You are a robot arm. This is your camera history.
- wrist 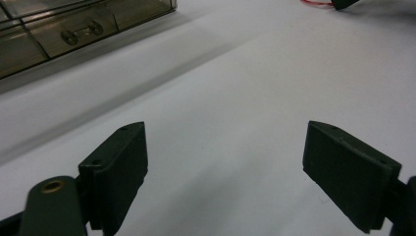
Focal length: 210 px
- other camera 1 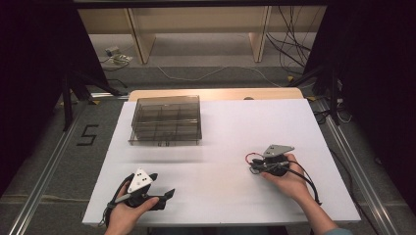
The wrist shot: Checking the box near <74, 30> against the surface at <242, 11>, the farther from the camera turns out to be the surface at <242, 11>.
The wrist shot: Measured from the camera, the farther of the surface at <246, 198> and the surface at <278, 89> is the surface at <278, 89>.
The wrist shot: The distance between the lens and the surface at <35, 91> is 181 millimeters.
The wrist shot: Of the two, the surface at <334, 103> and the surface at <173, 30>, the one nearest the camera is the surface at <334, 103>.
